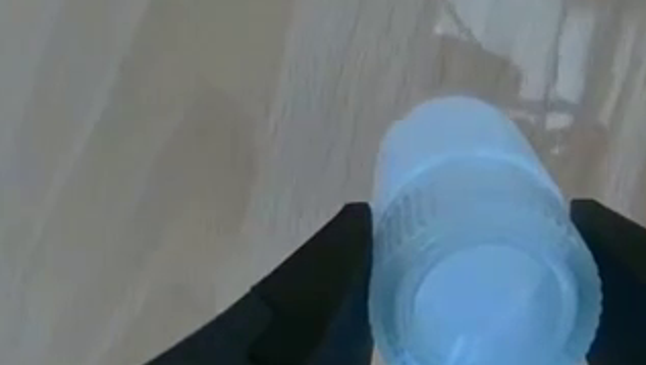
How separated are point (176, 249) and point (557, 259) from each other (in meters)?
0.11

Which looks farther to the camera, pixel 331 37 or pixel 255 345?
pixel 331 37

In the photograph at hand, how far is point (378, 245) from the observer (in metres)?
0.09

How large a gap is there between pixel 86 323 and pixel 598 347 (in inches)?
5.18

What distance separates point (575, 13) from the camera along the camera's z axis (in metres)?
0.15

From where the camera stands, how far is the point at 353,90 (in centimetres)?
16.2

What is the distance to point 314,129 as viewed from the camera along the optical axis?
16.5 cm

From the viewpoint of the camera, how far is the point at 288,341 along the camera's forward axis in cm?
6.6

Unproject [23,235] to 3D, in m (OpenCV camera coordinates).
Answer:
(-0.074, 0.013, 0.178)

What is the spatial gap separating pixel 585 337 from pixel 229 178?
0.10m

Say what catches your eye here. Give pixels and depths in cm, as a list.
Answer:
- pale bottle (479, 272): 8.3 cm

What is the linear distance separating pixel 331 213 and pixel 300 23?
0.05m

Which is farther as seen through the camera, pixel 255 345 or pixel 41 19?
pixel 41 19

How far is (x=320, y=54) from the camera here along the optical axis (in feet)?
0.53

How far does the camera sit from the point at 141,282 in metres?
0.18

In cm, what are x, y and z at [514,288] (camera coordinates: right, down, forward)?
(2.5, 1.3, 8.3)

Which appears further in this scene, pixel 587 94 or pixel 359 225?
pixel 587 94

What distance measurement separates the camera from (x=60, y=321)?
0.589ft
